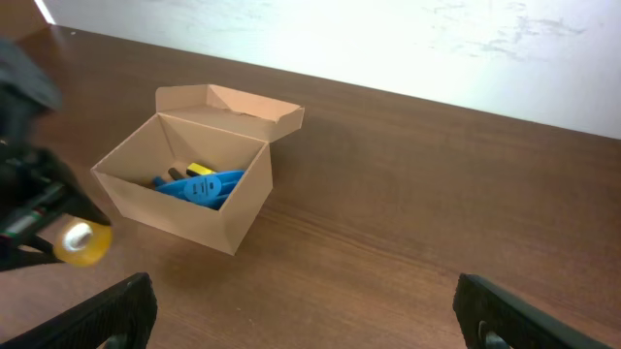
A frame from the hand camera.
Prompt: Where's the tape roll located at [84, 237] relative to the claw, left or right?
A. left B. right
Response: A

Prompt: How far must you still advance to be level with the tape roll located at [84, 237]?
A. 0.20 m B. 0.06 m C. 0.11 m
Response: A

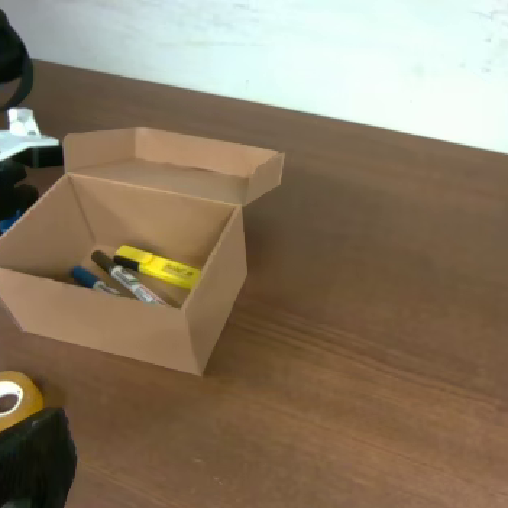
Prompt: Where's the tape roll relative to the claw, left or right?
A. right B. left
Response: B

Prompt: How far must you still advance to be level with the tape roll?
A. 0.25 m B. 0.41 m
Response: A

